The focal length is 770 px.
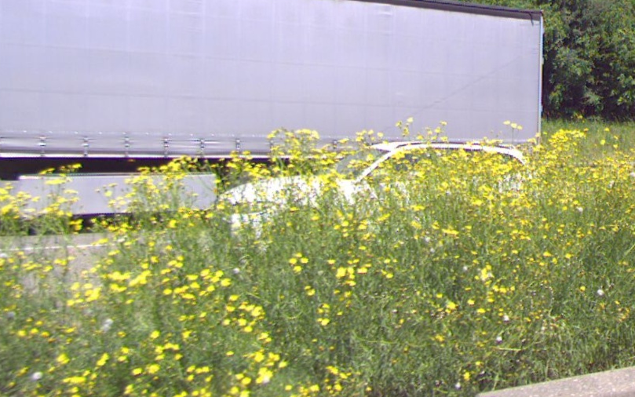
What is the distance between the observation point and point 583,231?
9.59ft

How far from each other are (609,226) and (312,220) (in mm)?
1082

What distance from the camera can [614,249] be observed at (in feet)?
8.77

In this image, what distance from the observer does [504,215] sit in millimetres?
2542

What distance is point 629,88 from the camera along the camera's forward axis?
32810mm

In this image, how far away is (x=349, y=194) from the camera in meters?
2.56

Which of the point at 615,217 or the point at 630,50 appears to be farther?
the point at 630,50

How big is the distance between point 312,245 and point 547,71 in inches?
519

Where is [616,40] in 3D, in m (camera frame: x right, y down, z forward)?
(13.58, -6.91, 33.20)

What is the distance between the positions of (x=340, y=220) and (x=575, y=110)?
561 inches

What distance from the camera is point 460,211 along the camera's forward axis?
263cm

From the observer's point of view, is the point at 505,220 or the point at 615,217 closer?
the point at 505,220

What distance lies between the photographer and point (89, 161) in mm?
12998

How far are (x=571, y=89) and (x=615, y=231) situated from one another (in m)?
13.6

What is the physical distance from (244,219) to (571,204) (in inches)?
46.9

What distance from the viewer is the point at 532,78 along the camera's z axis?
15092 millimetres

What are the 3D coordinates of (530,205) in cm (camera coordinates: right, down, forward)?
(87, 4, 310)

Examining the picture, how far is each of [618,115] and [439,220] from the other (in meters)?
35.1

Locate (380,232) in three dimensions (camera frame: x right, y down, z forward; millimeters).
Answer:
(218, 113, 2647)

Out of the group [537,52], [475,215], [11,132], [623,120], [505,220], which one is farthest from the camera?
[623,120]

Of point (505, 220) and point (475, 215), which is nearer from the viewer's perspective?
point (505, 220)

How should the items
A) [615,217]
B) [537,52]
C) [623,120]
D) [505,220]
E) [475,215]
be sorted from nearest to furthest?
[505,220] < [475,215] < [615,217] < [537,52] < [623,120]

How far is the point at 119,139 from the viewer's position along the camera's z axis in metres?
12.7
